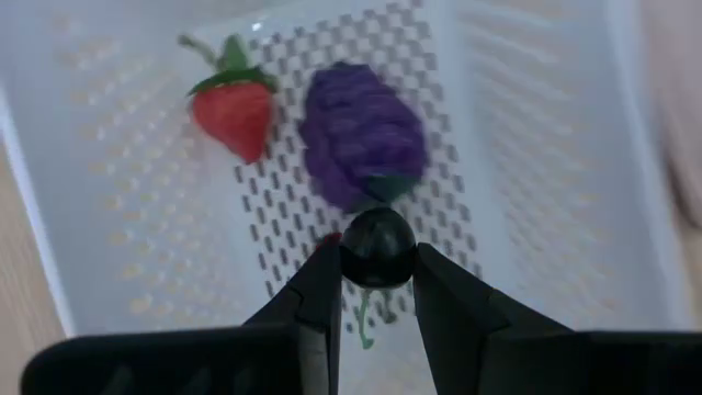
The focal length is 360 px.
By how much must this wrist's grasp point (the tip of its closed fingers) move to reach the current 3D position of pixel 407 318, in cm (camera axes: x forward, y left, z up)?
(5.2, -1.4, -3.5)

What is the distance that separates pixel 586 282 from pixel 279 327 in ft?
0.530

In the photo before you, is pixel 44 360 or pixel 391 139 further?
pixel 391 139

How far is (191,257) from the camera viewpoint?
14.0 cm

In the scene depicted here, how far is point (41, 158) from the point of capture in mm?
87

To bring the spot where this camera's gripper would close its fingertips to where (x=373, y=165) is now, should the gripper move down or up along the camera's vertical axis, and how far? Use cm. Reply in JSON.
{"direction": "up", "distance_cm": 3.0}

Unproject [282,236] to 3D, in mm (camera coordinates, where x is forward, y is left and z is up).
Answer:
(163, 33, -17)

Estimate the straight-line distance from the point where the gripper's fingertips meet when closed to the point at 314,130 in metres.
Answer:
0.051

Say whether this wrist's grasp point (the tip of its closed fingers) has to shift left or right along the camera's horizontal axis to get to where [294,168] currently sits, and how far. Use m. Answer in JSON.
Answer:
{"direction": "left", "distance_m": 0.037}

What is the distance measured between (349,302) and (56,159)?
8.4 centimetres

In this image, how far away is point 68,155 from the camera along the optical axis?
0.094m

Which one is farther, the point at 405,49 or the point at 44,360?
the point at 405,49

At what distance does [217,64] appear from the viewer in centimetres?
15.6

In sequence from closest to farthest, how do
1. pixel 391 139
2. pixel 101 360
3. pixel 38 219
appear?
pixel 101 360, pixel 38 219, pixel 391 139

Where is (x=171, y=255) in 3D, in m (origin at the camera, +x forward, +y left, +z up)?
(0.128, 0.066, -0.020)

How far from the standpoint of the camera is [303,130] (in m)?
0.128

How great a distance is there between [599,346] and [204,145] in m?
0.161

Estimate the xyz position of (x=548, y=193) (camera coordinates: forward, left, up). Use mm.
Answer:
(141, -78, 3)

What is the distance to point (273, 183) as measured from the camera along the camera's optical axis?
16.3 cm

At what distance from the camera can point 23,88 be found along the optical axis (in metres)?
0.086

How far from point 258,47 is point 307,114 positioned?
5.4 cm

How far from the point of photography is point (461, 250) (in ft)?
0.518

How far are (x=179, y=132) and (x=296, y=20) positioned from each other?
7.0 centimetres

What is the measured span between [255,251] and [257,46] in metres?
0.092

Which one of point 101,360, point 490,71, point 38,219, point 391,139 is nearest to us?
point 101,360

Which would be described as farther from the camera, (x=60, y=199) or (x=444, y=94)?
(x=444, y=94)

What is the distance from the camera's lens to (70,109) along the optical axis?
98 mm
